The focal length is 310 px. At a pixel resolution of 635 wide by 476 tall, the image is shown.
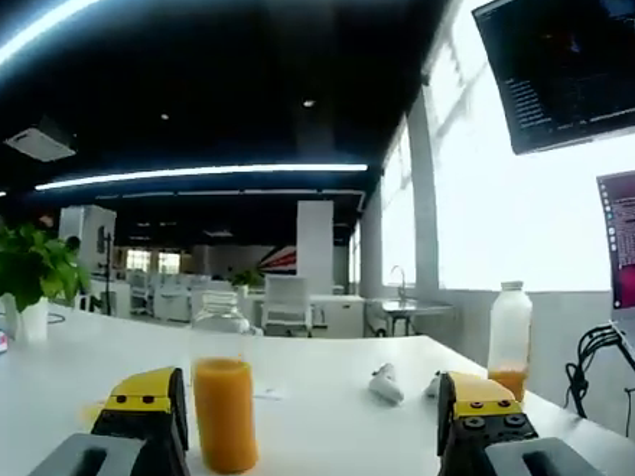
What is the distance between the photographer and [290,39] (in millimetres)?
2186

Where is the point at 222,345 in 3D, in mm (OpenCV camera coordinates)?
(-96, 110, 289)

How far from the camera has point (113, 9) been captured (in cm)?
150.6

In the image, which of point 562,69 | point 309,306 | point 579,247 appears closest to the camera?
point 562,69

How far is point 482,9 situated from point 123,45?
111.90 inches

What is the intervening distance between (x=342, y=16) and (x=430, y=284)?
222.9 cm

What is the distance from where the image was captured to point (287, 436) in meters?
0.361

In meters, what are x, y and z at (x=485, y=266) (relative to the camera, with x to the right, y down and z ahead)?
(0.874, 0.152, 1.422)

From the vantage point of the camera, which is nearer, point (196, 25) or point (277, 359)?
point (277, 359)

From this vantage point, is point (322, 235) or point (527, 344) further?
point (322, 235)

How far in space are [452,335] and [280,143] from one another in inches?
119.18

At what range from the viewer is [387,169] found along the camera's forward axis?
4.092 m

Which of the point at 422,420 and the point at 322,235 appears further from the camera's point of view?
the point at 322,235

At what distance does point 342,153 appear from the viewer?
4023 millimetres

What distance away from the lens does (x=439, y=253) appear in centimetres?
209.4

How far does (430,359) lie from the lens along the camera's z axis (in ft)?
2.412

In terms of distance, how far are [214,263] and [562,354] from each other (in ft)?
16.196

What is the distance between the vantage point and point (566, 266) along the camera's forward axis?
0.807 meters

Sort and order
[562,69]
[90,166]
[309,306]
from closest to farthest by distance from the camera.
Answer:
[562,69] < [309,306] < [90,166]

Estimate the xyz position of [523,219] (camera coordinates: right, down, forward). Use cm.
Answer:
(88.2, -7.1, 110.0)

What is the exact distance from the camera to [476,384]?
0.086m

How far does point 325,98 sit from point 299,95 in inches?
10.92

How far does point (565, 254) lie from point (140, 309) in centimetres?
534.3
